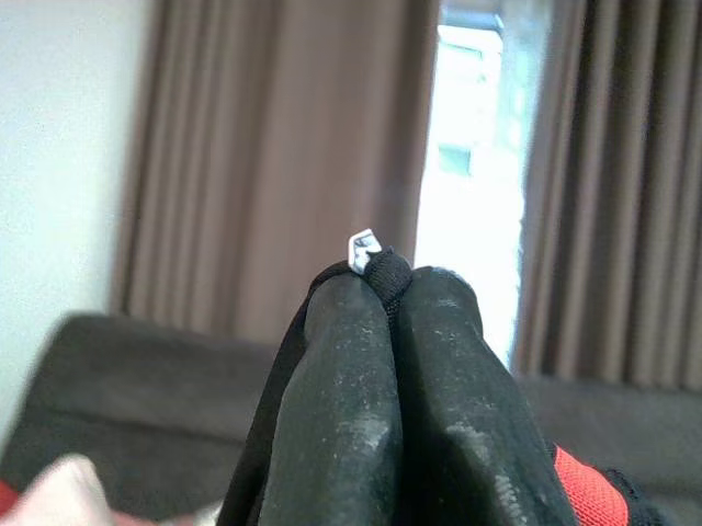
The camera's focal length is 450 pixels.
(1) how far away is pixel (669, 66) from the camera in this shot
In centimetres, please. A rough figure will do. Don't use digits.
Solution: One hundred four centimetres.
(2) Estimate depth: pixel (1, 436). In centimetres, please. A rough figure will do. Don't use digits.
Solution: Eighty-three centimetres.
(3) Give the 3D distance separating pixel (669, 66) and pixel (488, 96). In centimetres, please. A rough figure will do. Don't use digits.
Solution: Forty centimetres.
